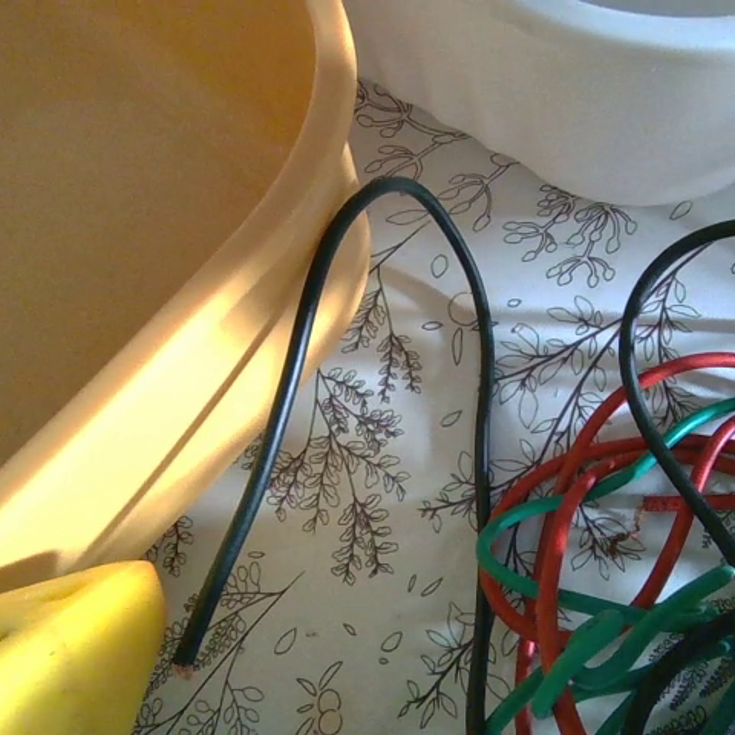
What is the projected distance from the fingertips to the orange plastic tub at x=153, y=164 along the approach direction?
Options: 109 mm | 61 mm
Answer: 109 mm
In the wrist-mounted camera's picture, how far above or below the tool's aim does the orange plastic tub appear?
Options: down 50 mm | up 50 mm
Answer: up 50 mm
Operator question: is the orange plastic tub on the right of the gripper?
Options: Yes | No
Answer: No
